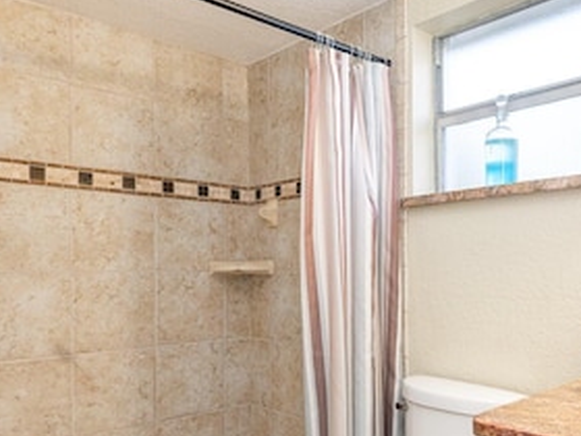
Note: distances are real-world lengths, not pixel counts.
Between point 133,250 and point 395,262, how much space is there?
3.57ft

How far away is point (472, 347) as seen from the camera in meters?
1.63

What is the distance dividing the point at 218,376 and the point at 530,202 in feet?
5.15

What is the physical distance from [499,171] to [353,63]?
1.96 feet

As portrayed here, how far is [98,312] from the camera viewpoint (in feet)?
7.32

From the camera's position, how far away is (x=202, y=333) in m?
2.43

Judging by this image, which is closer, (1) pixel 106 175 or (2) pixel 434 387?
(2) pixel 434 387

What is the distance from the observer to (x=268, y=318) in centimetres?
246

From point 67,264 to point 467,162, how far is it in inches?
59.4

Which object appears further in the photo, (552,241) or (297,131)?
(297,131)

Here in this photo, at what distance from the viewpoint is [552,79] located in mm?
1623

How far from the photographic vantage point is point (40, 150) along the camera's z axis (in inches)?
86.1

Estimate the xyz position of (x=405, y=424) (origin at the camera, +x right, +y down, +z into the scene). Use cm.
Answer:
(37, 65, 164)

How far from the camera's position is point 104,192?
2.30m

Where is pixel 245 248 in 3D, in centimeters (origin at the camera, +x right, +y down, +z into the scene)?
(-18, 15, 260)

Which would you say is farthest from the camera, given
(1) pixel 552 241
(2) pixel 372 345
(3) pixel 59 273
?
(3) pixel 59 273

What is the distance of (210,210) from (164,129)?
0.38m

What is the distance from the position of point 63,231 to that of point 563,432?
74.1 inches

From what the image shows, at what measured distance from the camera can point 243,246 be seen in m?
2.60

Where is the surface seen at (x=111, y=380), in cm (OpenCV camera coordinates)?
(-66, 64, 222)

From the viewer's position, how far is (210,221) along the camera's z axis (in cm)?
253

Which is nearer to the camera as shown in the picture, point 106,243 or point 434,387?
point 434,387

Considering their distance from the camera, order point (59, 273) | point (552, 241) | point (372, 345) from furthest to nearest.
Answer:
1. point (59, 273)
2. point (372, 345)
3. point (552, 241)
